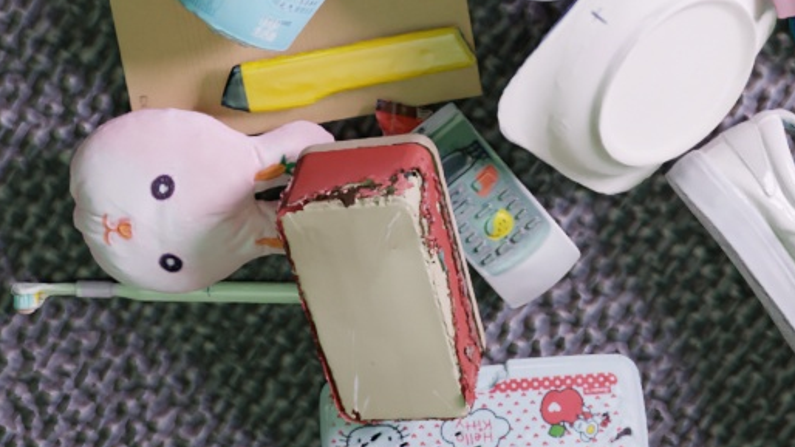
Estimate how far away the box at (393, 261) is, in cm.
81.2
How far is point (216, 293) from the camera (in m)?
0.868
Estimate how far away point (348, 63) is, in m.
0.831
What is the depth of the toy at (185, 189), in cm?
84.4
